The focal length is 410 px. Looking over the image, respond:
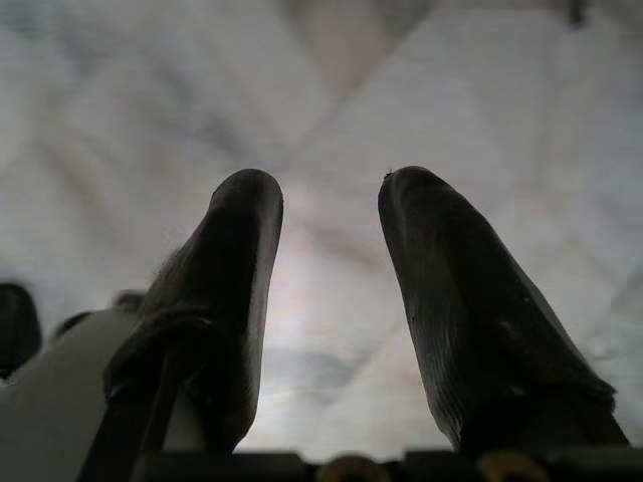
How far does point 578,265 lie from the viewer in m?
0.76

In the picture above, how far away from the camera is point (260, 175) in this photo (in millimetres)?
93

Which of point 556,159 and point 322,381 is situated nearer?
point 322,381

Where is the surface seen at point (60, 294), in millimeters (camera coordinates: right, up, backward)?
(-369, -85, -579)

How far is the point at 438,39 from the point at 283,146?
1.181 ft

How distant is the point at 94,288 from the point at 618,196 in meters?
0.92

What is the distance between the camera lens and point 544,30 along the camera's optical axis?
30.14 inches

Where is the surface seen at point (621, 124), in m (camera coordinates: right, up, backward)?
(0.569, 0.210, -0.778)

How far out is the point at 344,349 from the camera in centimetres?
64.7

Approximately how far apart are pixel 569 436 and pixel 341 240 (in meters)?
0.58

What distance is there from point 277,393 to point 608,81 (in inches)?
32.45

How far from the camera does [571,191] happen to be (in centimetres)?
76.1

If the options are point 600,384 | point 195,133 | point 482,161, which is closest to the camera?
point 600,384

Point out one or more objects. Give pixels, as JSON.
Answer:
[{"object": "marble floor", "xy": [332, 90]}]

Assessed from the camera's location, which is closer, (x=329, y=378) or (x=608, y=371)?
(x=329, y=378)

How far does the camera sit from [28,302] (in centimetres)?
56.6

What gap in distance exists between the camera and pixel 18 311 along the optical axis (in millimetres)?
549

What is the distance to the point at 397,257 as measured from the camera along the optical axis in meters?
0.09
